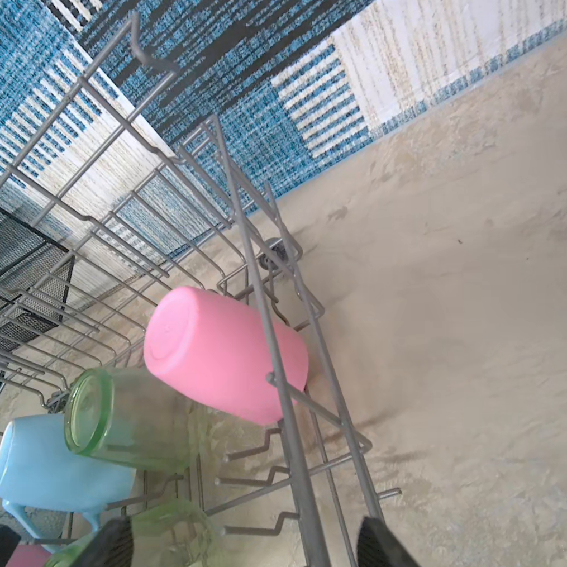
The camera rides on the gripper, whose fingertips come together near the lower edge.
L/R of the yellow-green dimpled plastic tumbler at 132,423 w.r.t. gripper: Left.
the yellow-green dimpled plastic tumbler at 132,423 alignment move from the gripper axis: Left 79 mm / down 95 mm.
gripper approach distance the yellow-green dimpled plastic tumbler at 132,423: 158 mm.
